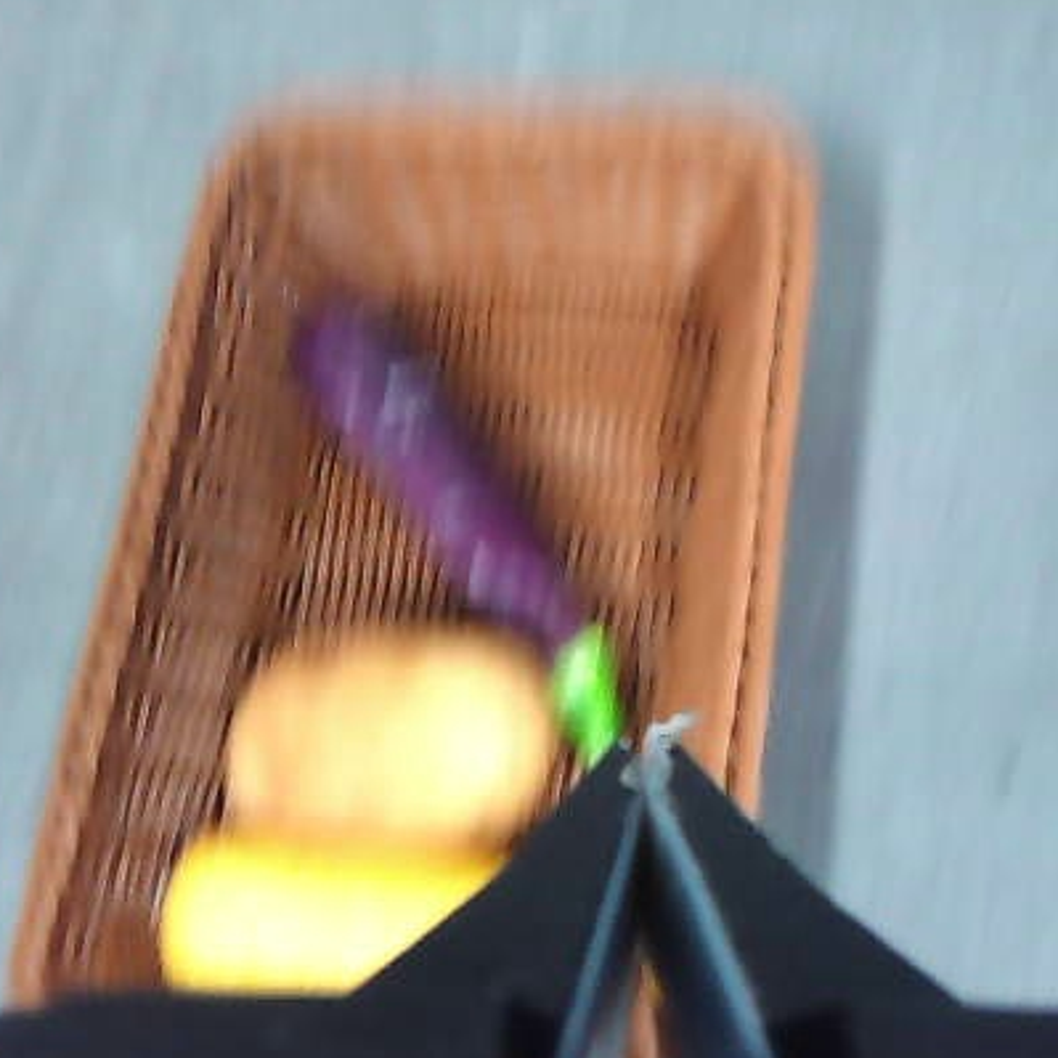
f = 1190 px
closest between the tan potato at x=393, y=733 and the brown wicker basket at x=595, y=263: tan potato
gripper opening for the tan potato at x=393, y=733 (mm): 54
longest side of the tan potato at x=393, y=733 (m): 0.089
